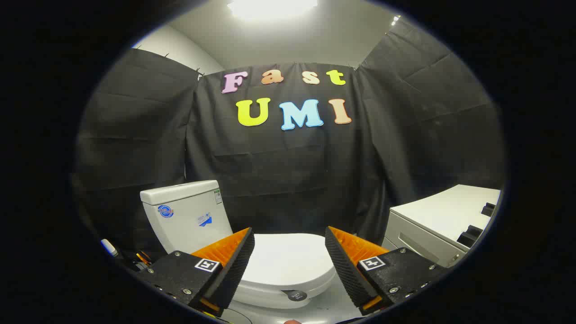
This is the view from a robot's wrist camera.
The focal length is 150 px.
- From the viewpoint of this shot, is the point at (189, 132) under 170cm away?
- Yes.
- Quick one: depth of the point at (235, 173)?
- Around 113.9cm.
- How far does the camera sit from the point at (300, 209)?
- Around 114.9cm.
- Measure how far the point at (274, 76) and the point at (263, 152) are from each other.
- Around 98.8cm.
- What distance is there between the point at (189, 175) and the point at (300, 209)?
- Around 101.0cm.
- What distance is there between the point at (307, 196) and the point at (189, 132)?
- Around 125.8cm.
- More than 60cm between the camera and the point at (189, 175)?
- Yes.
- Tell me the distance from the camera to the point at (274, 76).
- Around 127.4cm.
